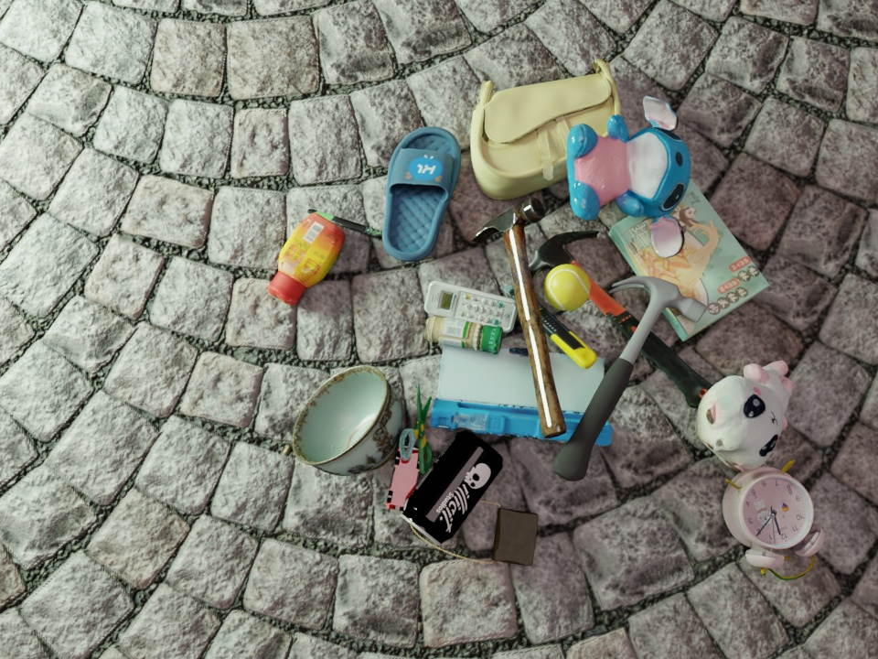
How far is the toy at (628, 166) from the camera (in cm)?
116.2
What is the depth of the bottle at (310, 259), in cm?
121.3
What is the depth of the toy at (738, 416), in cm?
116.7
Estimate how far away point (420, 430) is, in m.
1.153
